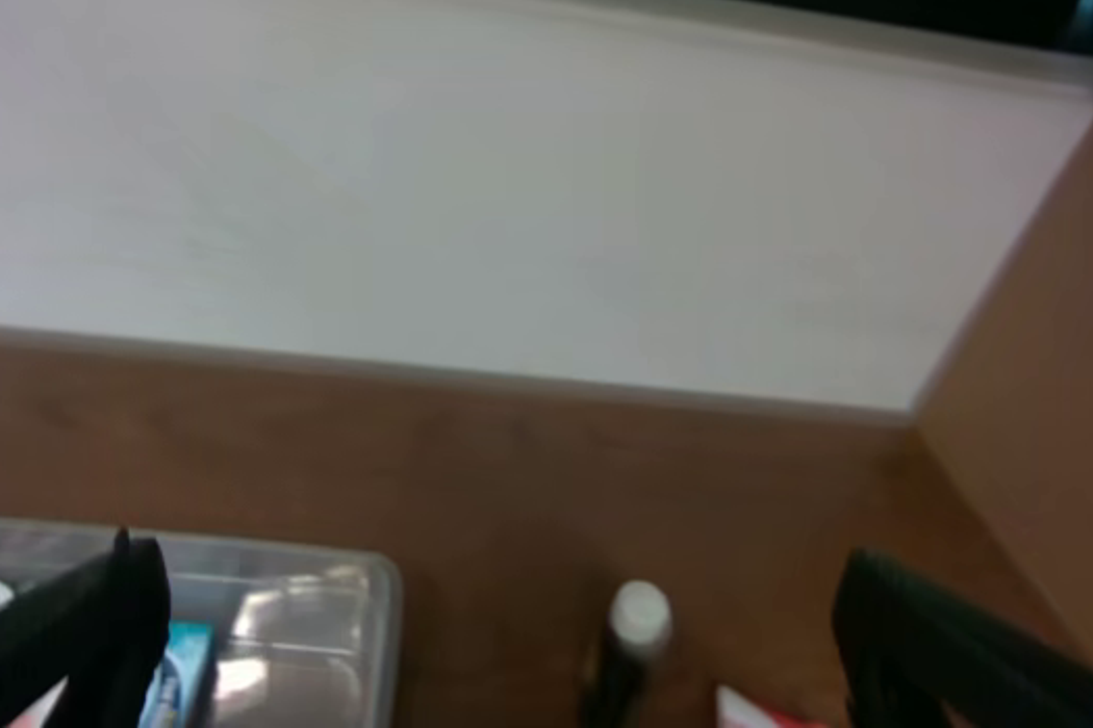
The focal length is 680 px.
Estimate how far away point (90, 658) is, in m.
0.082
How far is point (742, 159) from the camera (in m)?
0.584
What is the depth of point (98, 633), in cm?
8.2
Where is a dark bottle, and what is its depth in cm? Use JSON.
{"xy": [638, 631], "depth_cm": 38.4}
